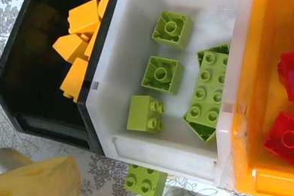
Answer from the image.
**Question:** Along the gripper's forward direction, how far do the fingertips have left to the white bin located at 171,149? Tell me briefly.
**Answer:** 4.4 inches ahead.

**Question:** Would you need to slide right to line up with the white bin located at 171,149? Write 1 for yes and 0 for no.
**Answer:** 0

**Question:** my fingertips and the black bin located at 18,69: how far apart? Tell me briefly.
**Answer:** Something like 10.8 inches.

